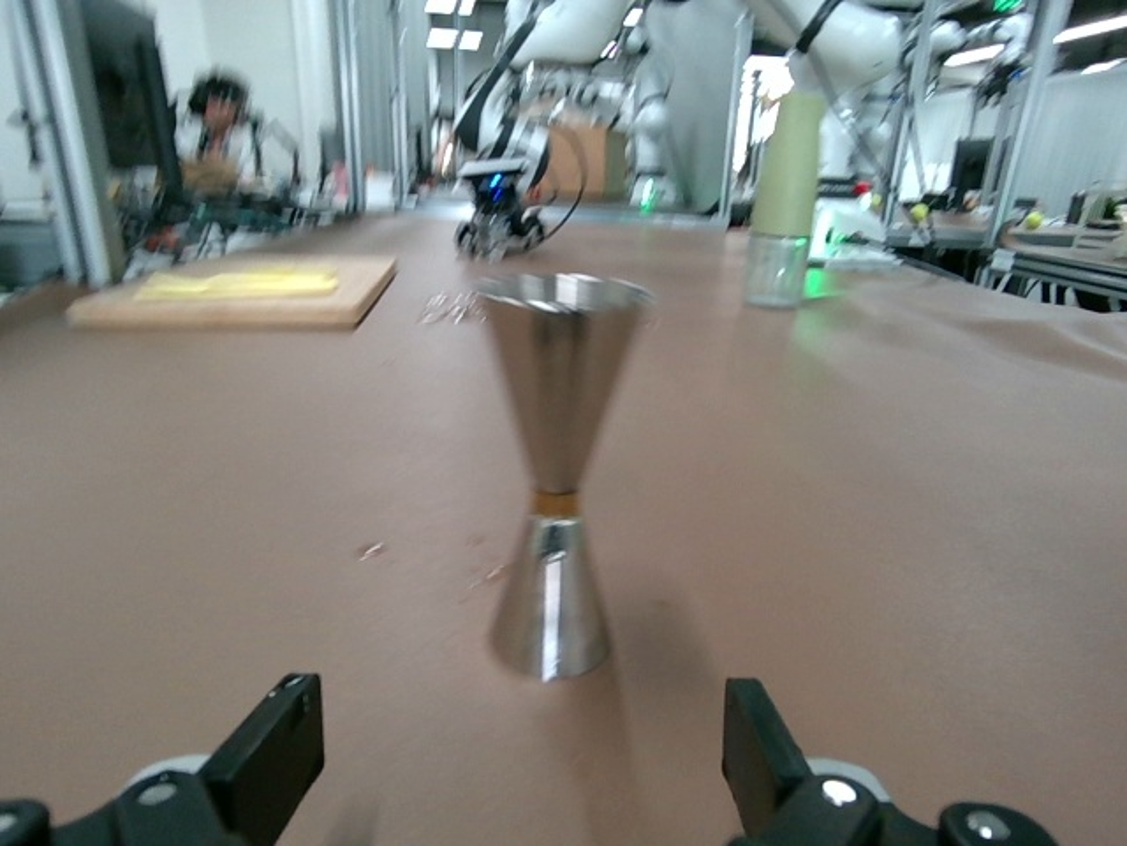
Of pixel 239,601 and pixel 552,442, pixel 239,601 is lower.
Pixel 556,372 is 9.5 cm above the tabletop.
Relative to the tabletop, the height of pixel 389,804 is 0.0 cm.
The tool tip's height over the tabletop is 2.9 cm.
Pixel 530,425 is 7.7 cm above the tabletop.
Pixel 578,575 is 2.4 cm above the tabletop.
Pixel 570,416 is 8.2 cm above the tabletop.
